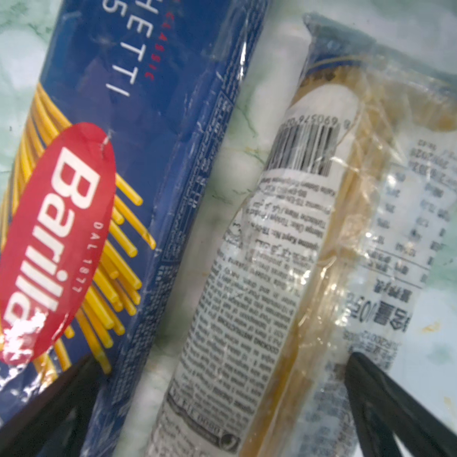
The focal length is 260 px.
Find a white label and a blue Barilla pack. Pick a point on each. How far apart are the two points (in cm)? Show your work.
White label: pixel (269, 251), depth ≈ 9.2 cm
Blue Barilla pack: pixel (137, 91), depth ≈ 9.1 cm
Difference across the image ≈ 7.2 cm
Depth difference = 9.2 - 9.1 = 0.1 cm
Straight-line distance = sqrt(difference across the image^2 + depth difference^2) = sqrt(7.2^2 + 0.1^2) = 7.2 cm
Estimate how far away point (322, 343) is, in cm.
8.9
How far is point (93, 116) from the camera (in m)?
0.09
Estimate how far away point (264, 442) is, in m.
0.09
